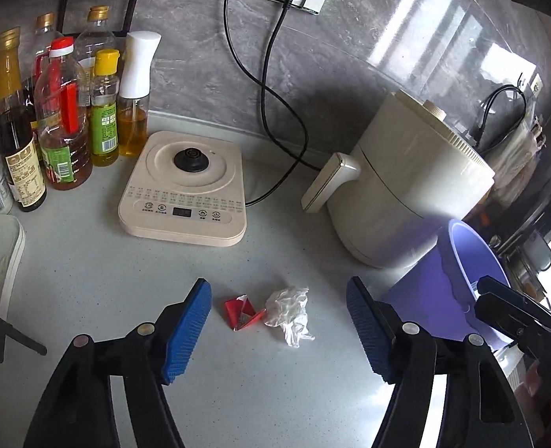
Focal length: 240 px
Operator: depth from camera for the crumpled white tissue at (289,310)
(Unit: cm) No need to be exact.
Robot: 26 cm
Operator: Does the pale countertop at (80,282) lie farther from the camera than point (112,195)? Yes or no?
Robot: no
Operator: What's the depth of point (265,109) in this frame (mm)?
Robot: 406 mm
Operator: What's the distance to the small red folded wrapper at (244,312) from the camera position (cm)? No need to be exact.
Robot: 26 cm
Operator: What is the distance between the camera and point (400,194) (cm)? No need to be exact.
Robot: 29 cm
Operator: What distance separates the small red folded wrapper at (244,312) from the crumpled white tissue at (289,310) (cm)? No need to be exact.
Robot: 5 cm
